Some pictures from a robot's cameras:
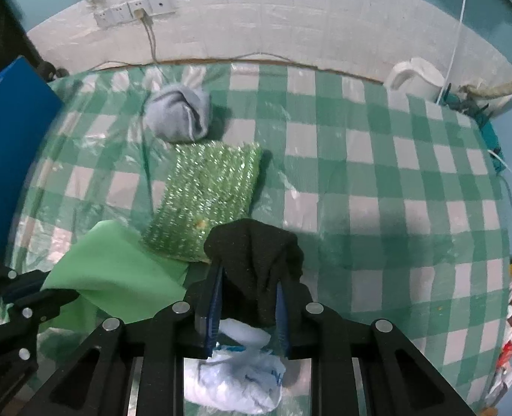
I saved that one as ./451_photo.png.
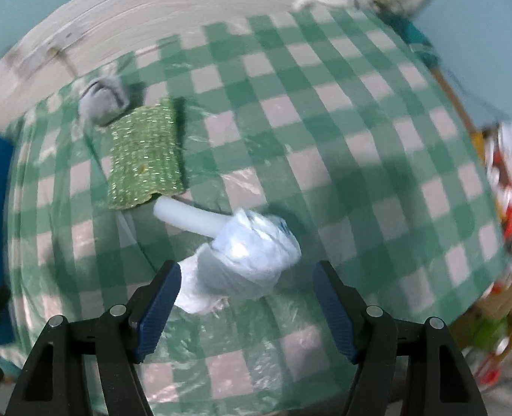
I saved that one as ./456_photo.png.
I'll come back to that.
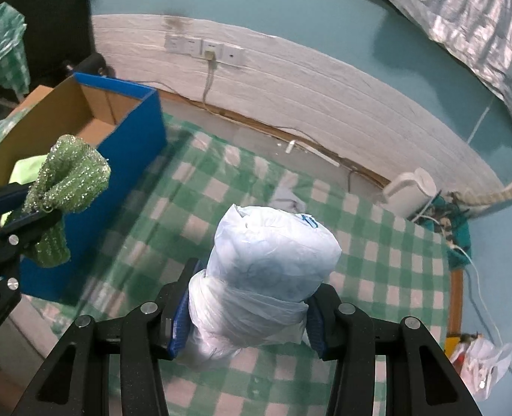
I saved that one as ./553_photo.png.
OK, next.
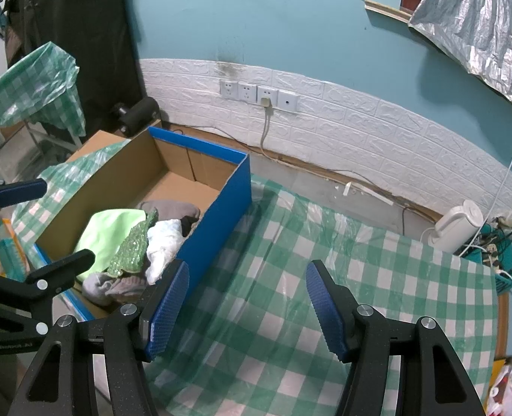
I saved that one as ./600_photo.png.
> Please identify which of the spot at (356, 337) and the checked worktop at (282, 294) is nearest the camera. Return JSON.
{"answer": "spot at (356, 337)"}
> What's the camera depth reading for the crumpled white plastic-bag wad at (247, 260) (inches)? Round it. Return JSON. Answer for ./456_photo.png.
{"answer_in": 5}
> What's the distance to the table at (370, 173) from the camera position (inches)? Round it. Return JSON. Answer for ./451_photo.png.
{"answer_in": 8}
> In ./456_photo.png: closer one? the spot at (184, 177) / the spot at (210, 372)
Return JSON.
{"answer": "spot at (210, 372)"}
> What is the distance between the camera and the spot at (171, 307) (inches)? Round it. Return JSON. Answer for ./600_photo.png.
{"answer_in": 3}
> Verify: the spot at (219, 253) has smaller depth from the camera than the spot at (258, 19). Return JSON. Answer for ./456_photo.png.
{"answer": true}
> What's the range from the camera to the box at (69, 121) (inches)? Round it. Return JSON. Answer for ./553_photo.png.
{"answer_in": 13}
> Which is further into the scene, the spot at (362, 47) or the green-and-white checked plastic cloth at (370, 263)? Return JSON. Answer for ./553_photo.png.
{"answer": "spot at (362, 47)"}
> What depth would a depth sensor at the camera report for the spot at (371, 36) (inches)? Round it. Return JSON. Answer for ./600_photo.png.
{"answer_in": 19}
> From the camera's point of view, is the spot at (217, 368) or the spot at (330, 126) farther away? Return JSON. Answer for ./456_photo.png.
{"answer": "spot at (330, 126)"}
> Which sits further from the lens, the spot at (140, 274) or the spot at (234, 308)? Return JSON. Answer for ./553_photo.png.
{"answer": "spot at (140, 274)"}
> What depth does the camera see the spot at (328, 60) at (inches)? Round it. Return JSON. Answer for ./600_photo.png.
{"answer_in": 24}
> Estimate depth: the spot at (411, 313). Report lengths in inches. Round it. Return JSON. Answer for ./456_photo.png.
{"answer_in": 6}
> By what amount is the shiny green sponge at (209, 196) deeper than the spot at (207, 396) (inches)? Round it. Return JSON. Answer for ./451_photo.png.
{"answer_in": 3}
